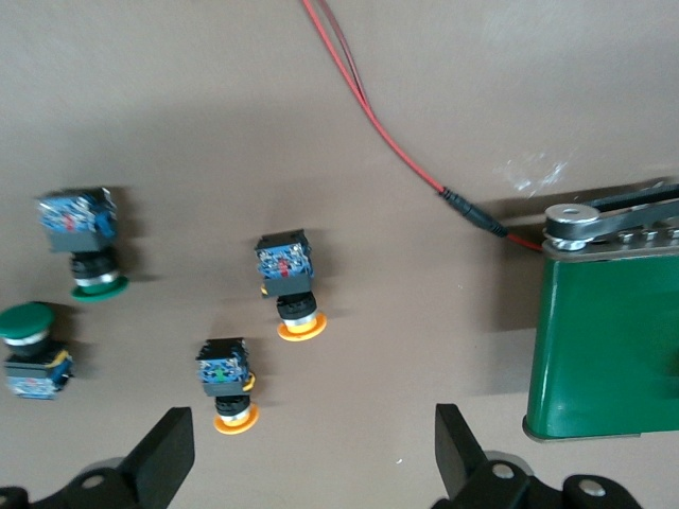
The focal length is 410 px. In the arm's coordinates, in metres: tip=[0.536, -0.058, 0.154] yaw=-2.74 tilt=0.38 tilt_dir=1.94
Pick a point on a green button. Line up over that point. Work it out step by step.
Green button: at (24, 320)
Where the gripper would land: (330, 243)
Gap right in the image ≈ -0.239 m
Gap up in the image ≈ -0.052 m
Image right, in the arm's axes = (cos(yaw), sin(yaw)) = (cos(-2.74), sin(-2.74)) = (-0.920, -0.391)
Image up, in the arm's axes = (-sin(yaw), cos(yaw)) = (0.391, -0.920)
Move = gap right × image right + gap up × image up = -0.239 × (-0.920, -0.391) + (-0.052) × (0.391, -0.920) = (0.200, 0.141) m
Goal = tip + move = (0.536, -0.058) + (0.200, 0.141) = (0.736, 0.083) m
Distance to move = √(0.200² + 0.141²) = 0.245 m
Lined up already (within 0.02 m)? 0.245 ≥ 0.02, so no
